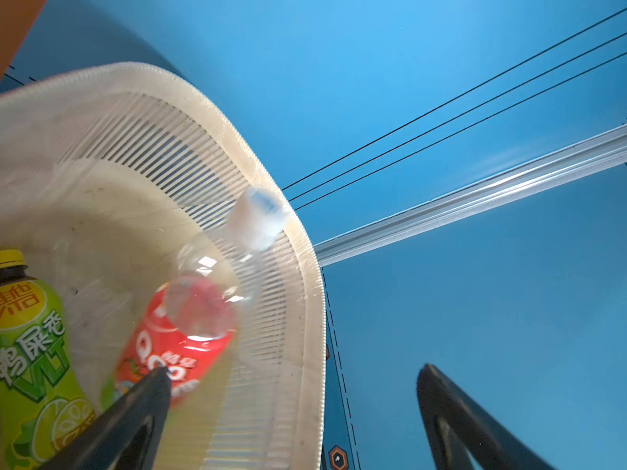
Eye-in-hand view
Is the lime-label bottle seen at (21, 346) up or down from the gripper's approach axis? down
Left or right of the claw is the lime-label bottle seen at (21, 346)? left
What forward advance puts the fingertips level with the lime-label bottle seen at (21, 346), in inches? 4.4
